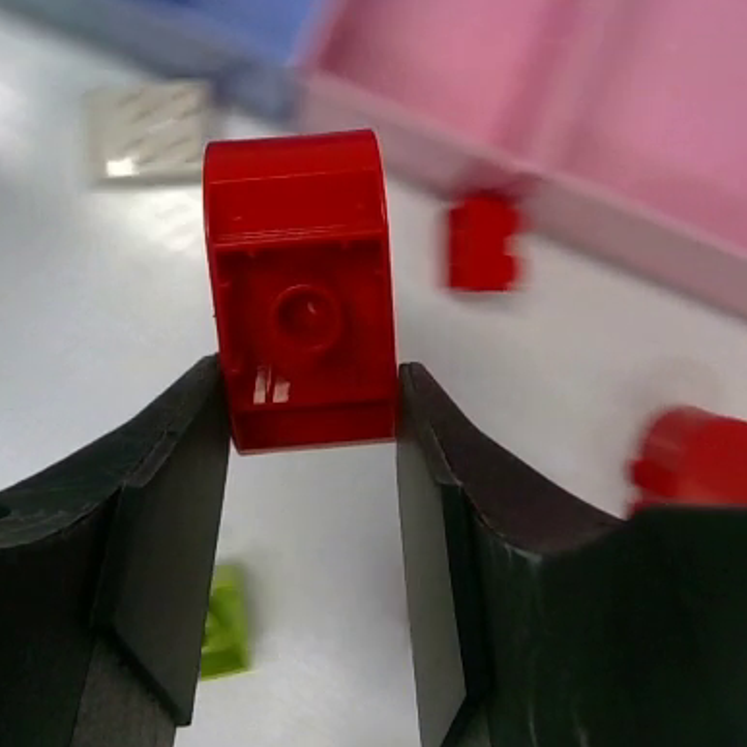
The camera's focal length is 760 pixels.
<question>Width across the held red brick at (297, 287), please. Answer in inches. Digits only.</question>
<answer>1.2</answer>
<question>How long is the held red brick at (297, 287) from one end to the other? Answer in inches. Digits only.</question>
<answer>2.2</answer>
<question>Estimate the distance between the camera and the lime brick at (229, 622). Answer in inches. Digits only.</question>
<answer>10.1</answer>
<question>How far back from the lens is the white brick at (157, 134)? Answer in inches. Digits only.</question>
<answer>10.3</answer>
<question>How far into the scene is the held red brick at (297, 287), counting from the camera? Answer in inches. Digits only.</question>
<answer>5.1</answer>
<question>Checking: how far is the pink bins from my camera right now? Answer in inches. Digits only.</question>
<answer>11.5</answer>
